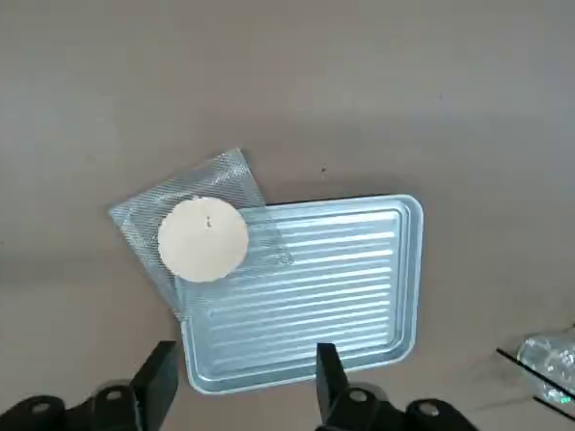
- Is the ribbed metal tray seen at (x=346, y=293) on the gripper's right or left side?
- right
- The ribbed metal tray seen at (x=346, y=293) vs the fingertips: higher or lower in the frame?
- higher
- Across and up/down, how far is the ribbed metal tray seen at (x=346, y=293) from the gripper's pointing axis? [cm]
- right: 9.0 cm, down: 4.4 cm
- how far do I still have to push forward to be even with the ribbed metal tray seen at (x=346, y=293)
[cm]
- 25.2 cm
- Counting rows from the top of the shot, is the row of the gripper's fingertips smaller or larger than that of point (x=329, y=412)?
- smaller
